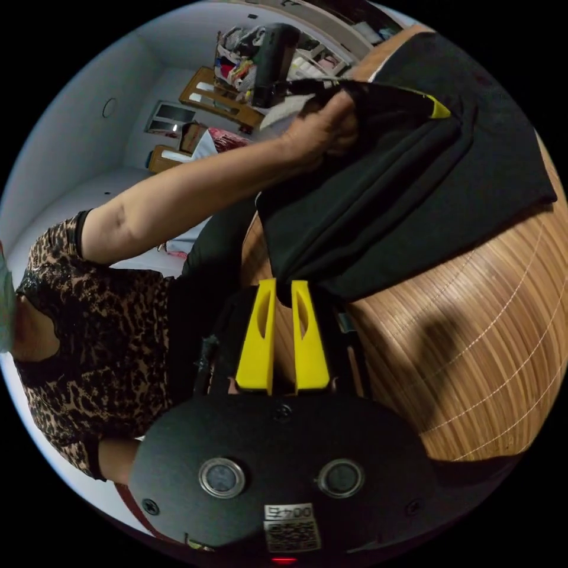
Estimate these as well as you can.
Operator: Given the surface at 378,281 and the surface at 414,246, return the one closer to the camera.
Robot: surface at 414,246
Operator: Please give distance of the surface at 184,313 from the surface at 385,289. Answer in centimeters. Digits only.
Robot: 49.0
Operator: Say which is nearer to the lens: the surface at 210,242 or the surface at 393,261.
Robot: surface at 393,261
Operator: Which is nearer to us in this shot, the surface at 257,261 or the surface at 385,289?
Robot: surface at 385,289
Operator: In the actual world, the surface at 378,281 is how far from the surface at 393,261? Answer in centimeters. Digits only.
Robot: 2.9
